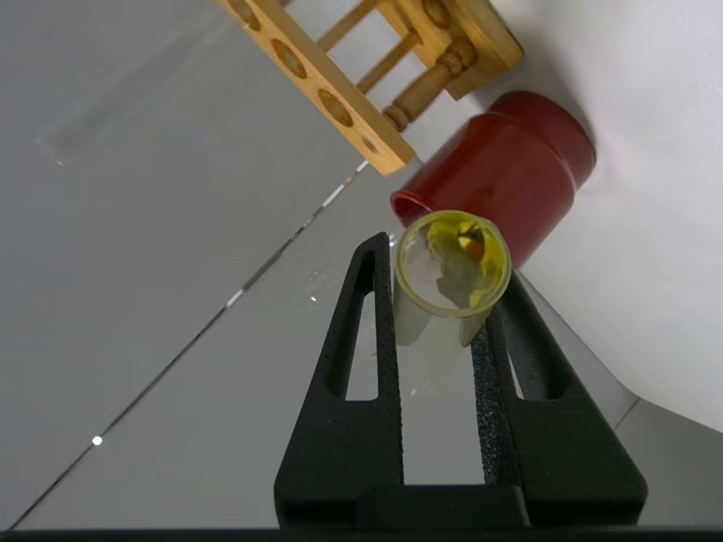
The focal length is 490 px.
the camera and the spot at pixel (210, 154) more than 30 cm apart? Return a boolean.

True

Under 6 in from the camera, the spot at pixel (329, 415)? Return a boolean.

True

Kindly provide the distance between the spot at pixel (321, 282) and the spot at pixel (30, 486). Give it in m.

About 0.291 m

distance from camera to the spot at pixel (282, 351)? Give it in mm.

About 446 mm

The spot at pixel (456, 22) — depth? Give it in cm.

About 23.9 cm

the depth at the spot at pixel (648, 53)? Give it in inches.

About 7.2 in

